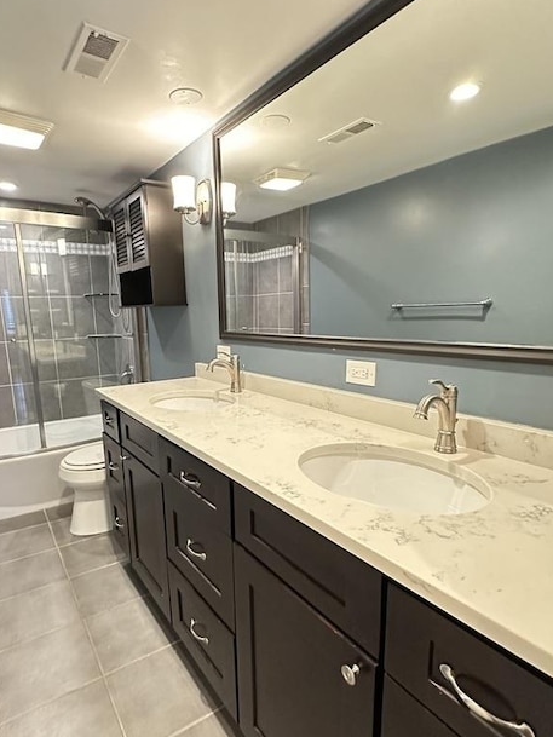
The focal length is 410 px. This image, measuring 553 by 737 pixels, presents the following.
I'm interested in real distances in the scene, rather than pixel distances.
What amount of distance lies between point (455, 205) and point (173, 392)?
142 cm

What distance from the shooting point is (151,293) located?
241 cm

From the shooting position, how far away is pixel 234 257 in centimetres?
203

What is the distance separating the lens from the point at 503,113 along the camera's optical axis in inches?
43.5

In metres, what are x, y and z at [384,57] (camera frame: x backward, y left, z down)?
(-1.30, -0.31, -0.92)

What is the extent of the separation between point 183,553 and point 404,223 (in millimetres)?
1306

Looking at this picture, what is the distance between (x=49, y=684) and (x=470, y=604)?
5.15ft

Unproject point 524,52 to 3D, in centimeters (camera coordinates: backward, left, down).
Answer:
(-106, -58, -74)

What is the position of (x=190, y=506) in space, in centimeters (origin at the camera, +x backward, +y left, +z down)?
(-125, 28, 44)

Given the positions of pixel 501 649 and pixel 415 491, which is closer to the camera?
pixel 501 649

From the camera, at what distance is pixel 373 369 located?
1.43 m

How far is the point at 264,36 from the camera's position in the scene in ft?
4.64

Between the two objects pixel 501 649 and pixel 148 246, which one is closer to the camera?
pixel 501 649

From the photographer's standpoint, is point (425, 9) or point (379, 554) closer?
point (379, 554)

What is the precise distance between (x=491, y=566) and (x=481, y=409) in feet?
1.96

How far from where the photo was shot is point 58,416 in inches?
127

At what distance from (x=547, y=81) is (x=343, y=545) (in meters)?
1.13

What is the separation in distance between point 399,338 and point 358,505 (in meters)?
0.69

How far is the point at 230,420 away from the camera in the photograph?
1.47 meters

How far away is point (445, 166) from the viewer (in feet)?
4.03

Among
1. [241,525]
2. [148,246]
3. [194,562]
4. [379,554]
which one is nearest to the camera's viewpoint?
[379,554]

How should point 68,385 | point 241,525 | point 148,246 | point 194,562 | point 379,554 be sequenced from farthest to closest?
point 68,385
point 148,246
point 194,562
point 241,525
point 379,554

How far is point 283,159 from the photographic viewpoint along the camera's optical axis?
1745 mm
